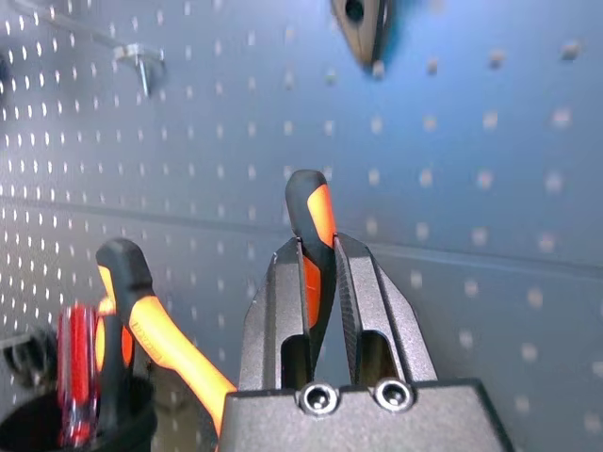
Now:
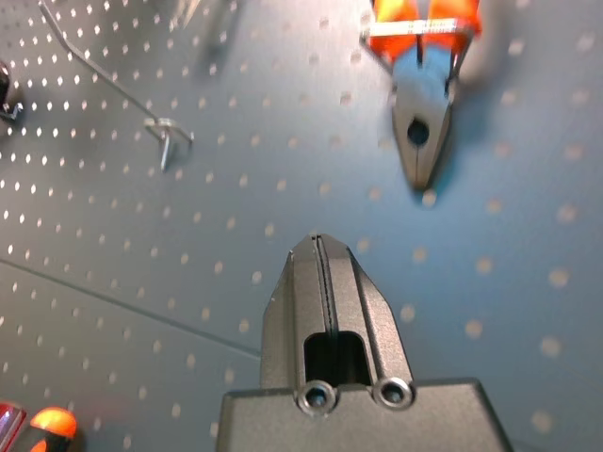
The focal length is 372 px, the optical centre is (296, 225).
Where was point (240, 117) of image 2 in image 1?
[199, 25]
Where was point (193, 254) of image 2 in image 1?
[197, 164]
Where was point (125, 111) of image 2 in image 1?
[94, 44]
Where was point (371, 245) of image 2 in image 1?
[336, 123]
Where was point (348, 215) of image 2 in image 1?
[312, 100]
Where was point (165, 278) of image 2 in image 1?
[181, 188]
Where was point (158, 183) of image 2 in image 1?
[148, 107]
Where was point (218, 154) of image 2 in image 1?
[190, 68]
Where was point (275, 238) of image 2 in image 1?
[258, 135]
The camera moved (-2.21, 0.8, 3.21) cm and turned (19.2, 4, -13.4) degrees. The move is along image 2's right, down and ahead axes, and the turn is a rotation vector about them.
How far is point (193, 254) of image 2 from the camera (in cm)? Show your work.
Same point in image 1: (197, 164)
Lens distortion: small
Without the rotation = (197, 164) rotated by (-19.2, -4, 13.4) degrees = (172, 264)
Shift in x = 172 - 193 = -21 px
Pixels from centre = 172 - 296 = -124 px
Depth = (focal length * move right - pixels from centre * move ahead) / shift = (372 * (-2.21) - (-124) * 3.21) / (-21) = (-822.12 - (-398.04)) / (-21) = -424.08 / (-21) = 20.2 cm
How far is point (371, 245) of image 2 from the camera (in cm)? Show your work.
Same point in image 1: (336, 123)
Lens distortion: small
Without the rotation = (336, 123) rotated by (-19.2, -4, 13.4) degrees = (316, 258)
Shift in x = 316 - 371 = -55 px
Pixels from centre = 316 - 296 = 20 px
Depth = (focal length * move right - pixels from centre * move ahead) / shift = (372 * (-2.21) - 20 * 3.21) / (-55) = (-822.12 - 64.2) / (-55) = -886.32 / (-55) = 16.1 cm
